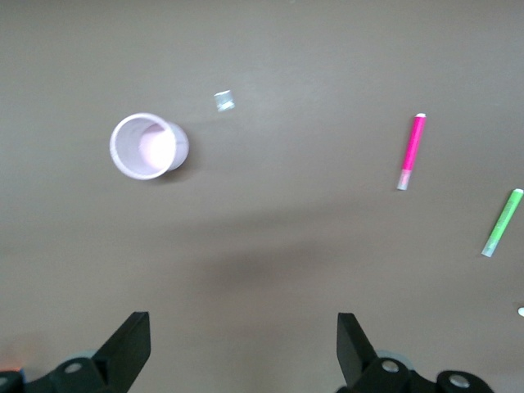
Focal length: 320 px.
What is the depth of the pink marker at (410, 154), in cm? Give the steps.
True size: about 13.1 cm
Edges: (402, 189), (421, 113)
Size in pixels = sqrt((421 - 402)^2 + (189 - 113)^2) = 78 px
Distance = focal length * true size / size in pixels = 320 * 13.1 / 78 = 53.7 cm
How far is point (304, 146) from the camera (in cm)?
53.9
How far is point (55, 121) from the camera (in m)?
0.522
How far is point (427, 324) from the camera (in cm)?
59.9
